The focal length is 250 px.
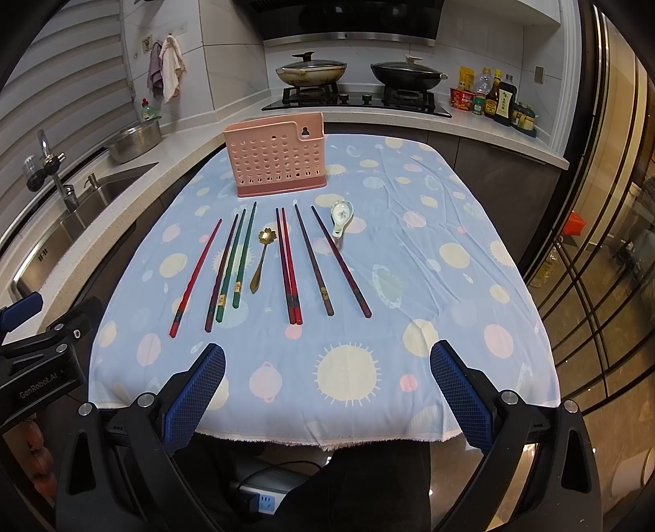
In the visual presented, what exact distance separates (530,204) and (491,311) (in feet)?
3.077

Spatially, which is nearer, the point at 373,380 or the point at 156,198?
the point at 373,380

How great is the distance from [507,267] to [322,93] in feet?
3.512

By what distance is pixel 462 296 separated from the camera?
0.306m

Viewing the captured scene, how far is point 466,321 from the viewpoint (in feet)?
0.919

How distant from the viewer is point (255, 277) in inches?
13.29

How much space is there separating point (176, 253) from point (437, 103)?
1.291 metres

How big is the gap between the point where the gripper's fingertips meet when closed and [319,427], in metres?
0.143

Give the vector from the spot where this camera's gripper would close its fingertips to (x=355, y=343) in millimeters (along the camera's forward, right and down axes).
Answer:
(141, 28, 39)

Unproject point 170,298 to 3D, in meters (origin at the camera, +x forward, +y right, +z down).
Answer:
(0.318, -0.231, 0.034)

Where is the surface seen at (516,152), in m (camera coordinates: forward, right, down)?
(0.680, 0.706, -0.464)

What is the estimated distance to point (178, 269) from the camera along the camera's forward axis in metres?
0.355

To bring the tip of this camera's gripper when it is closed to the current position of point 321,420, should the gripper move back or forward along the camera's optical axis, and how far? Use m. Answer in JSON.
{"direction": "forward", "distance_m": 0.090}

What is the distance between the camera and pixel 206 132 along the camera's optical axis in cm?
72.2

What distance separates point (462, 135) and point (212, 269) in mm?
881

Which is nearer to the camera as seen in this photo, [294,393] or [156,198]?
[294,393]

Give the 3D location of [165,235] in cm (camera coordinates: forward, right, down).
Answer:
(41.7, -31.8, -7.7)

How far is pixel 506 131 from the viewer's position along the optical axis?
728 millimetres

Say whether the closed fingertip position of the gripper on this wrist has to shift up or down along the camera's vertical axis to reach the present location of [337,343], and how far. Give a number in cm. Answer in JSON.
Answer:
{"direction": "down", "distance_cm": 3.9}

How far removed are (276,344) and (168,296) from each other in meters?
0.191

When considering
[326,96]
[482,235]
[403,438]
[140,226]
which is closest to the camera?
[403,438]

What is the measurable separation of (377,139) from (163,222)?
0.592 meters

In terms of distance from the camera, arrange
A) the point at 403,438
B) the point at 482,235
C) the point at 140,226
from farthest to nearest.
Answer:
1. the point at 140,226
2. the point at 482,235
3. the point at 403,438

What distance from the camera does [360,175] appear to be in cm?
52.6

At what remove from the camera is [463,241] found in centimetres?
37.9

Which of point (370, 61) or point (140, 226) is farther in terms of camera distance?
point (370, 61)

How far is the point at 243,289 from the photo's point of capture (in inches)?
12.84
